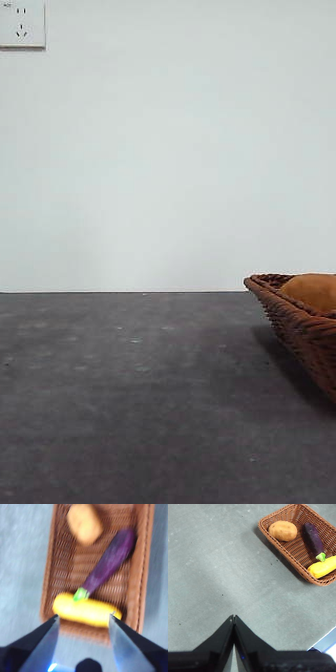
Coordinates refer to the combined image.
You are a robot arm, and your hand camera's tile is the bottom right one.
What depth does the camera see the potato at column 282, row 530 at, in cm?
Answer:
It's 50.9 cm away.
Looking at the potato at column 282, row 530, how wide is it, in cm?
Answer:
It's about 6.5 cm across.
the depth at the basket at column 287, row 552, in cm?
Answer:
About 47.1 cm.
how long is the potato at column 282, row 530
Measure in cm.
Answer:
I'd put the potato at column 282, row 530 at 9.3 cm.
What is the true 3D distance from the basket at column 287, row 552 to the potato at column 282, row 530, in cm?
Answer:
I'd say 8.7 cm.
